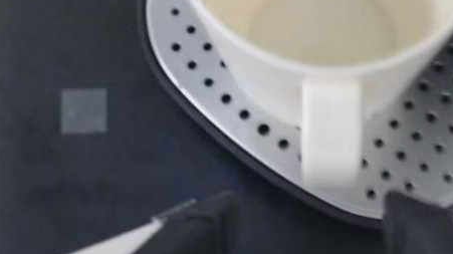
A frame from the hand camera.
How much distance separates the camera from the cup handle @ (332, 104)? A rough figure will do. ~6 in.
